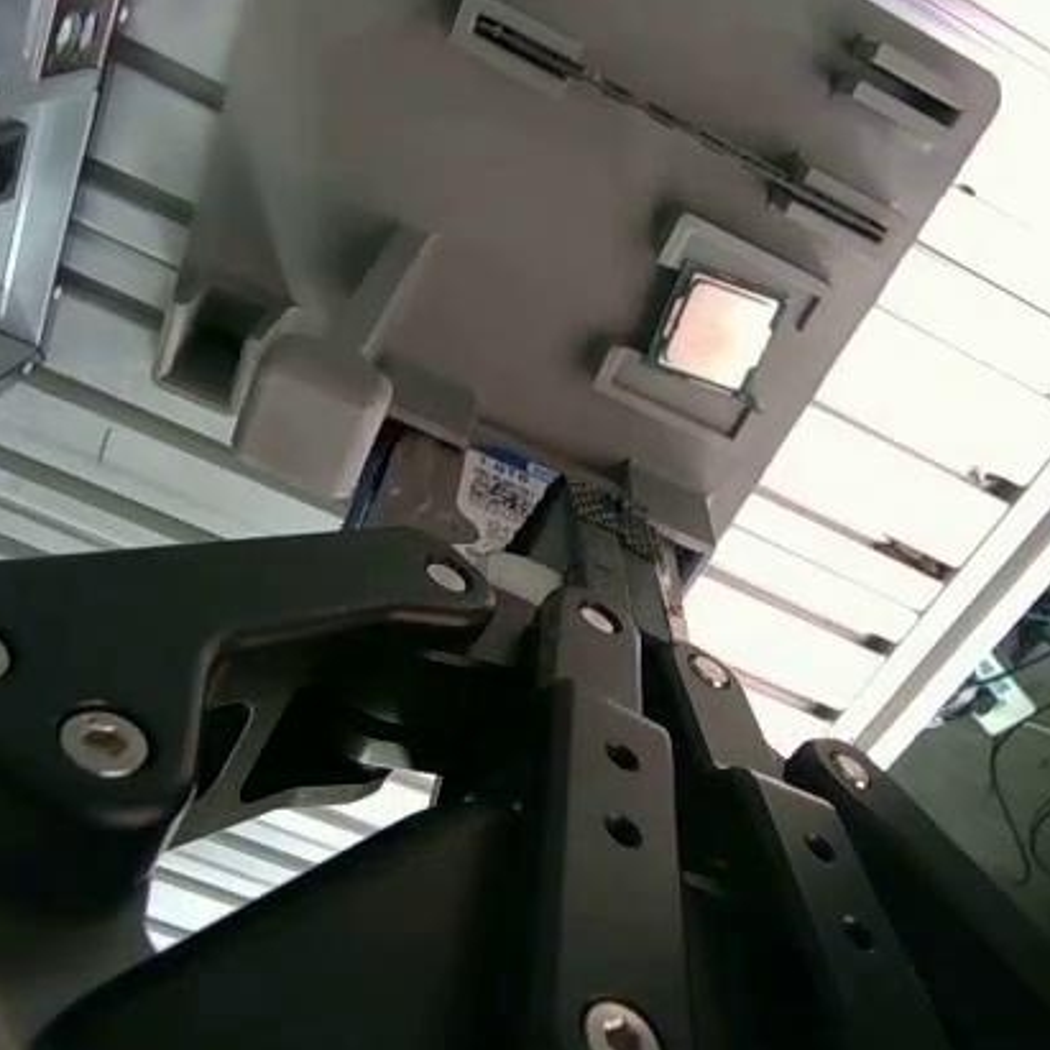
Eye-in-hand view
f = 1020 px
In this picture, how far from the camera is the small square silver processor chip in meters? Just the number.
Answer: 0.336
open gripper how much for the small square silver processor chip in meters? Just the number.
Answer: 0.035
